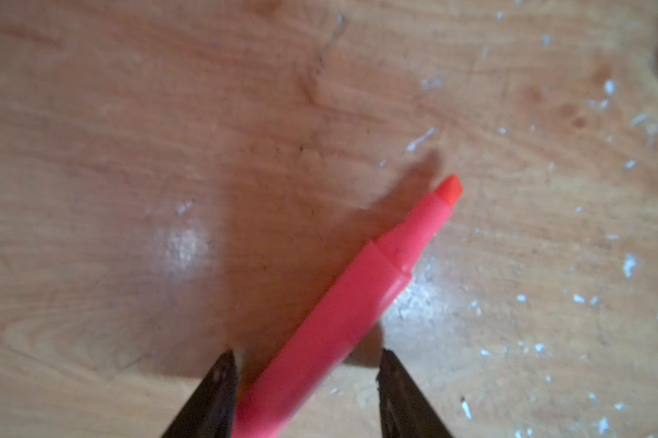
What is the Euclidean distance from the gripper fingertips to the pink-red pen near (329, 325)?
1.0 inches
